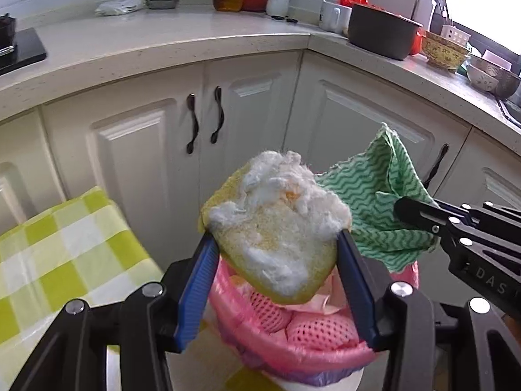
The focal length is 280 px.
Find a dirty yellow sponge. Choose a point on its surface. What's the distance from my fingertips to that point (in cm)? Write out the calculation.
Where the fingertips would meet: pixel (276, 241), depth ≈ 13.1 cm
Dirty yellow sponge: pixel (274, 225), depth ≈ 11.4 cm
Forward = object depth − fingertip depth = 11.4 − 13.1 = -1.7 cm
Right of the fingertips ≈ -0.1 cm
Down from the fingertips ≈ -1.1 cm
Total distance = √(forward² + right² + down²) = √((-1.7)² + (-0.1)² + (-1.1)²) = 2.0 cm
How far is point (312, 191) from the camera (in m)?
0.12
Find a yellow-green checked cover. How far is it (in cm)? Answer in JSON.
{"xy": [58, 263], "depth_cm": 25.4}
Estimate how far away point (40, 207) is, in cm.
31.6
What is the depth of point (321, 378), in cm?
23.6
